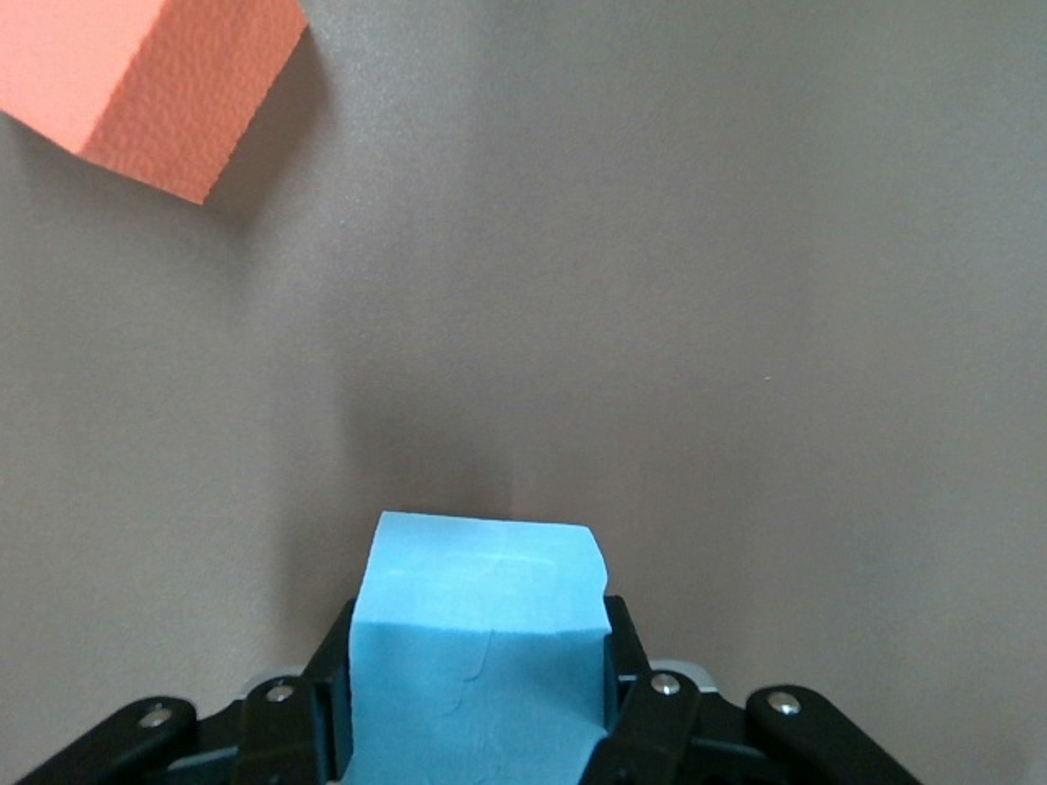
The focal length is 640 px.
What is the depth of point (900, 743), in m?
0.23
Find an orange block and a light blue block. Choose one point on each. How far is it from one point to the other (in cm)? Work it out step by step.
Orange block: at (148, 89), depth: about 12.8 cm
Light blue block: at (478, 630), depth: about 12.6 cm
Difference across the image: about 12.9 cm
Depth difference = 12.8 - 12.6 = 0.2 cm
Distance = sqrt(difference across the image^2 + depth difference^2) = sqrt(12.9^2 + 0.2^2) = 12.9 cm
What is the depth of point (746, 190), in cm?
19.5
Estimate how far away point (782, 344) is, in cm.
20.4
